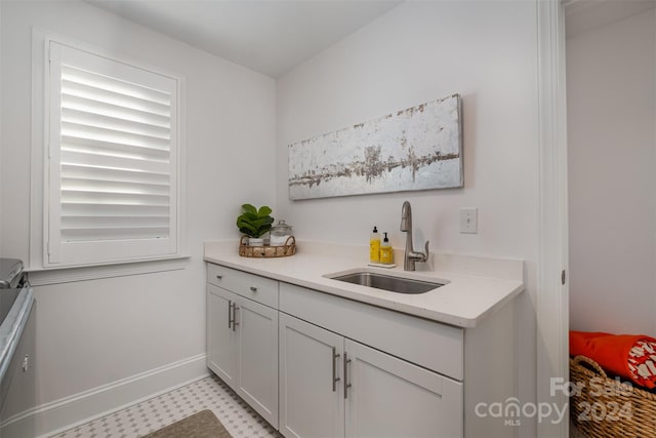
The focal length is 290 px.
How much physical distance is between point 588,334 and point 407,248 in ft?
3.71

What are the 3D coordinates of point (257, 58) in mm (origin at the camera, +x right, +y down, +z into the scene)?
(-554, -1261, 2326)

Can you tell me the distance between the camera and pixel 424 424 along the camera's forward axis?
961 millimetres

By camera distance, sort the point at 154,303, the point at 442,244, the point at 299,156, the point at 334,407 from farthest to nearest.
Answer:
the point at 299,156, the point at 154,303, the point at 442,244, the point at 334,407

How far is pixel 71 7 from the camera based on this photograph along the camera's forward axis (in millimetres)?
1667

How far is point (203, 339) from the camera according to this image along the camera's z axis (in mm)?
2166

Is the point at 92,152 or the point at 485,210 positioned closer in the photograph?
the point at 485,210

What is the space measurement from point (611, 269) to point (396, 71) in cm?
170

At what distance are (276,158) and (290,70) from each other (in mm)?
745

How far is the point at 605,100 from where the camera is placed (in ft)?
5.59

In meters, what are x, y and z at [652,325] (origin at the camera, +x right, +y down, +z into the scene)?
(1.74, 0.57, 1.58)

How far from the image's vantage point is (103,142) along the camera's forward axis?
174 cm

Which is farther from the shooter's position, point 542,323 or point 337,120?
point 337,120

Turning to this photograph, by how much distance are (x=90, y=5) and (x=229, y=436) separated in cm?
255

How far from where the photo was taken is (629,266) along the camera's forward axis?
5.40 feet

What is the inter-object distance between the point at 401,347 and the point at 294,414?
744 millimetres

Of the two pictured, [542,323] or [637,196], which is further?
[637,196]

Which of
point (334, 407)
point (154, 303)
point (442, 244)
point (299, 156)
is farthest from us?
point (299, 156)

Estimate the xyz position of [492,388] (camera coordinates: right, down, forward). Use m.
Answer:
(0.59, 0.61, 1.07)

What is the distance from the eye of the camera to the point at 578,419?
4.35 ft

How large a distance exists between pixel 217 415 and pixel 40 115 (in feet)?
6.27

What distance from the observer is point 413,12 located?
1683mm

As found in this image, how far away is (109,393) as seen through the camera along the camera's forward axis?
1.77m
